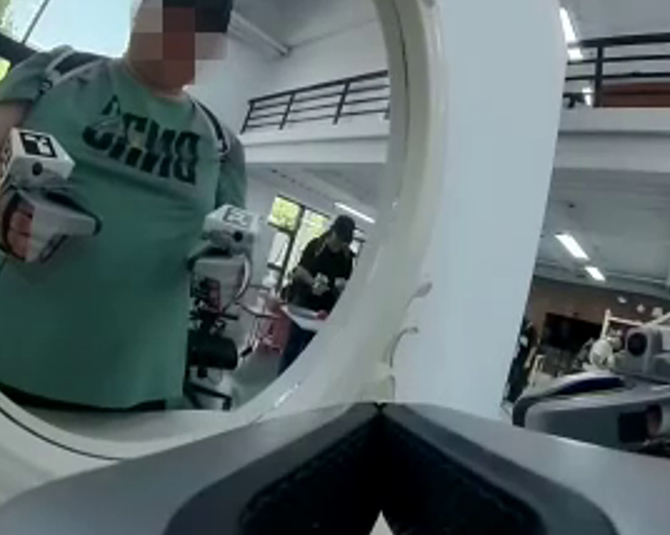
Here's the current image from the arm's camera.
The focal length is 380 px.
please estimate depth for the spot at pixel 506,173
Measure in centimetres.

65.9 cm.

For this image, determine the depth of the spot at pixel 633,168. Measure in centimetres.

214.3 cm.

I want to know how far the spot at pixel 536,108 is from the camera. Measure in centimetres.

75.9 cm.

